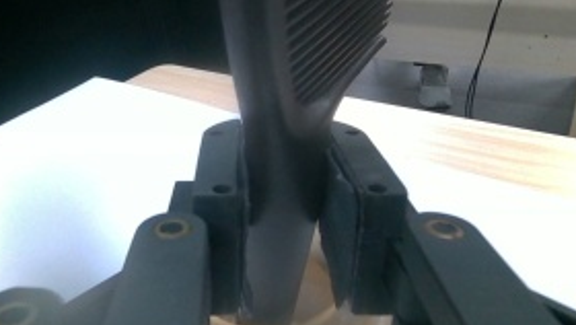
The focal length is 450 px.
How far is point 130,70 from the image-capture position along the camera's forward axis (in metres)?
1.496

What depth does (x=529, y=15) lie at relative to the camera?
3.988ft

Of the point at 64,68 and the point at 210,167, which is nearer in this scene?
the point at 210,167

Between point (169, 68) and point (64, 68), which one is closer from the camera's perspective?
point (169, 68)

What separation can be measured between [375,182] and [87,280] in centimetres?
22.7

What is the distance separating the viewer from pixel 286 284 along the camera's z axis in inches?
3.97

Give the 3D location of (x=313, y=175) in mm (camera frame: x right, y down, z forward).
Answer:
(5, 3, 93)

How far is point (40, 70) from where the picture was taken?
48.56 inches

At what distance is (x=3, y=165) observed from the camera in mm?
377

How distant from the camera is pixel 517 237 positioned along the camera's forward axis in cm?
25.1

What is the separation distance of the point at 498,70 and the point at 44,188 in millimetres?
1331

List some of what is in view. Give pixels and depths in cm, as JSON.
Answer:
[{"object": "comb", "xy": [299, 40], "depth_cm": 7.1}]

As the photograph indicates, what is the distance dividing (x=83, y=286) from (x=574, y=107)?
1479mm

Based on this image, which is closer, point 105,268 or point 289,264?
point 289,264

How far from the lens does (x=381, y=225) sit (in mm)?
79

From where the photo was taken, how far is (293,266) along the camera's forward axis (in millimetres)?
99

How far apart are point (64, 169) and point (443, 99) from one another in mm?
1393

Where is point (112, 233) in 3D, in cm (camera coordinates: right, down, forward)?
(-11.5, 4.7, 28.6)
